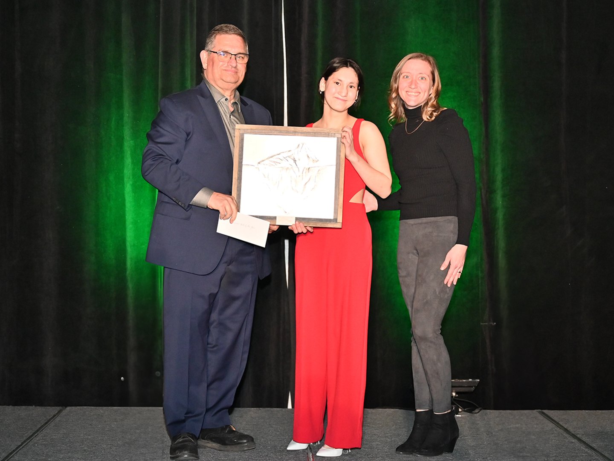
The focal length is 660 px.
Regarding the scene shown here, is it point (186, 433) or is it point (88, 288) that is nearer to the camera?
point (186, 433)

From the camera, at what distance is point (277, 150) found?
268 cm

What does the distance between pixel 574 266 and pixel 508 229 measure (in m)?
0.42

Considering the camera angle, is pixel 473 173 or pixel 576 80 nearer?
pixel 473 173

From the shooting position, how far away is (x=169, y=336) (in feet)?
9.38

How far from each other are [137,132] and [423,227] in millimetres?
1777

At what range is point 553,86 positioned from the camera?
3.62 metres

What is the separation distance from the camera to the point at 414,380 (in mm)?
2815

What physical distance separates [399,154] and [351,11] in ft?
3.83

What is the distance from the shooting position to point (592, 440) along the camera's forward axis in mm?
2987

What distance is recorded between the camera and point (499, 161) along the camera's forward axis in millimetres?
3610

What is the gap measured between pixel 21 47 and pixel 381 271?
7.69 ft

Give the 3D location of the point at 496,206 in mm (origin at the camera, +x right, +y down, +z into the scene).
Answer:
(1048, -131, 3612)

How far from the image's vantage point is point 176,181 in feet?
8.94

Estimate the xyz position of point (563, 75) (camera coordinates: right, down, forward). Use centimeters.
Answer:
(142, -86, 362)

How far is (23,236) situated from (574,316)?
307 cm

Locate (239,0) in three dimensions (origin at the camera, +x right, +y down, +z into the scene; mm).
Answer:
(-363, -1236, 3555)

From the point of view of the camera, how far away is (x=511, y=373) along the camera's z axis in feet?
11.8

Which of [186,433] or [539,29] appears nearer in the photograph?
[186,433]

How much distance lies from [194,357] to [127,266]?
992mm

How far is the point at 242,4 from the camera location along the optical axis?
3.55m
